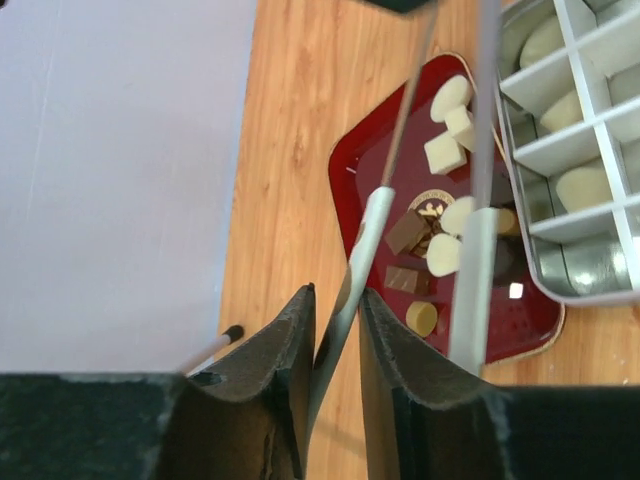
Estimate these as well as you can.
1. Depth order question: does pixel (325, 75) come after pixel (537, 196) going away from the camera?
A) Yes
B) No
A)
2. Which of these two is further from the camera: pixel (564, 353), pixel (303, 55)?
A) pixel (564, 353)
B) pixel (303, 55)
B)
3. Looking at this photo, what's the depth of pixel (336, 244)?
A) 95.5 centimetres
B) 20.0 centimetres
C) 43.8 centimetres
C)
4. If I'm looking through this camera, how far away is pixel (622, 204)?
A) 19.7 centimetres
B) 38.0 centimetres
A)
